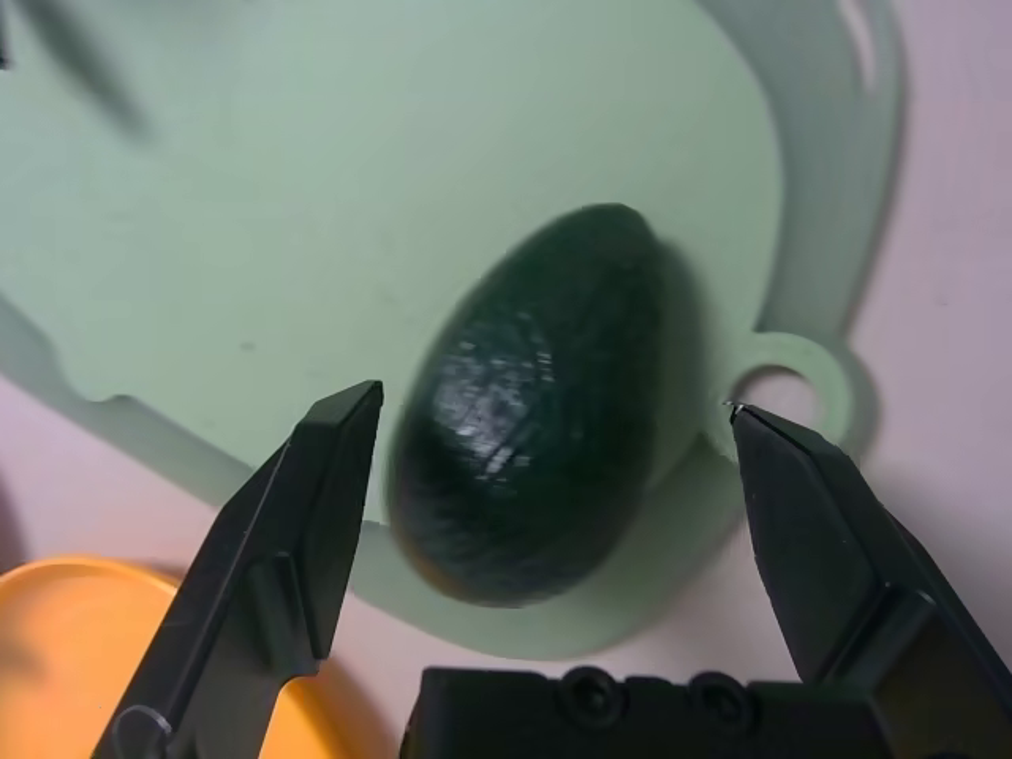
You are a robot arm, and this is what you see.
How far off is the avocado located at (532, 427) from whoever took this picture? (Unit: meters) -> 0.108
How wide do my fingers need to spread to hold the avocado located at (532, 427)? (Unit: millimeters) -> 48
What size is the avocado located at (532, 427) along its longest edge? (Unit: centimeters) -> 8.6
